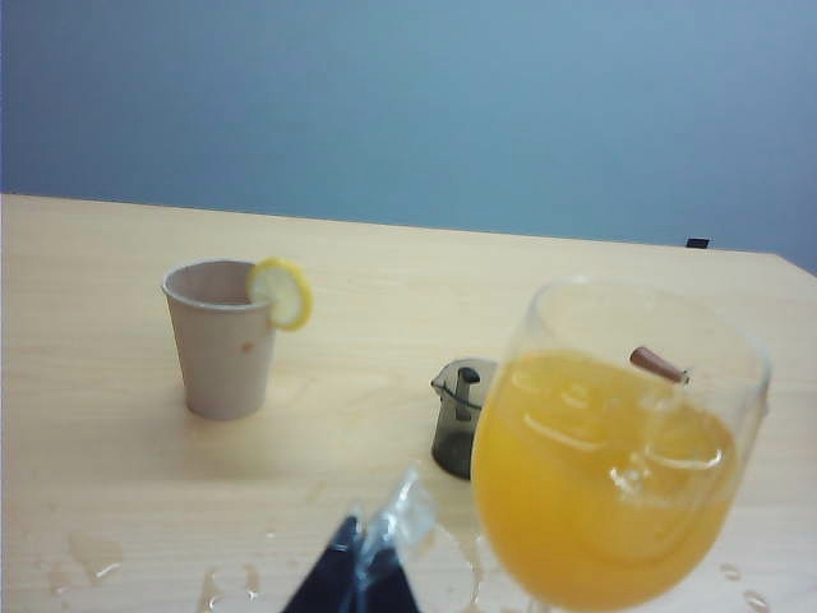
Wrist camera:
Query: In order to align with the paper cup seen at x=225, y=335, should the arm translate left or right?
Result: left
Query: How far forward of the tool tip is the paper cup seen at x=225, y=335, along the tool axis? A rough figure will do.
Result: about 24cm
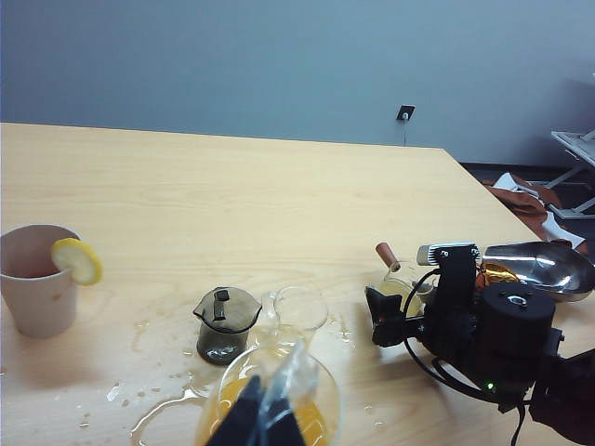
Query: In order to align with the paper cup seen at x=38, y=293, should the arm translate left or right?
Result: left
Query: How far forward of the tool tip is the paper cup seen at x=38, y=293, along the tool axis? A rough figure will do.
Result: about 23cm
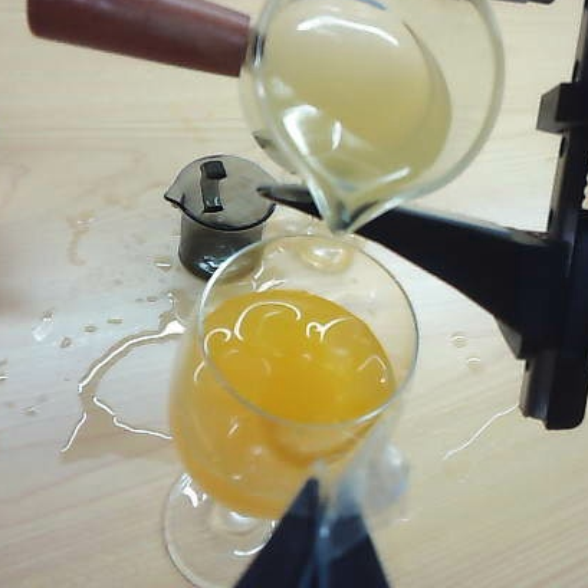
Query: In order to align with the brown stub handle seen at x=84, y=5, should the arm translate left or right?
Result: left
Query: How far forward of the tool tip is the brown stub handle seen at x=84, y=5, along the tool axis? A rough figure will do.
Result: about 8cm
